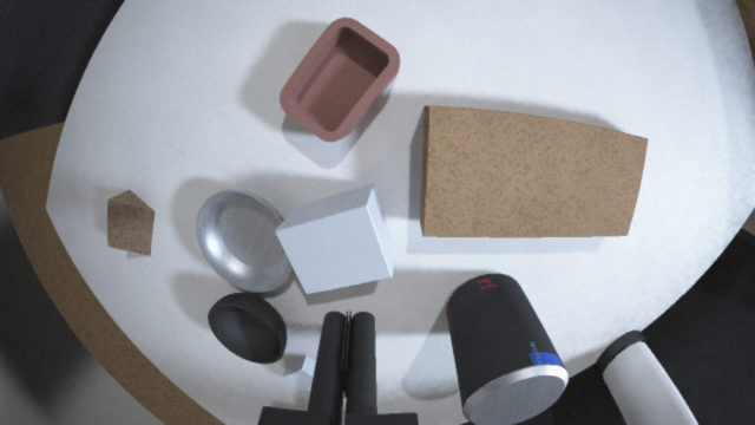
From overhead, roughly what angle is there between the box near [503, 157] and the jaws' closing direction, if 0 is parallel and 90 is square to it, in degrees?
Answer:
0
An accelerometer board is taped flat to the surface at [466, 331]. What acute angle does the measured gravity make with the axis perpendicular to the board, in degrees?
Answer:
90
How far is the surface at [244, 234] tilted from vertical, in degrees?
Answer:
90
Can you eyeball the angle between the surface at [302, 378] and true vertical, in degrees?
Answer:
89
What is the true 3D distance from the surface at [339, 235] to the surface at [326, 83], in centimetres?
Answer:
10.2
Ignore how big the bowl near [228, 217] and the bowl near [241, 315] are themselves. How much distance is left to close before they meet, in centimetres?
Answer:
1.0
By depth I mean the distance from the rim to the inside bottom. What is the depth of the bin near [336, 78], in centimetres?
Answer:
1.6
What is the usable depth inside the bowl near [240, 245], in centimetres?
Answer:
1.9
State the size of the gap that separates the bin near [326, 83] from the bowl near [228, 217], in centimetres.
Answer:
6.1
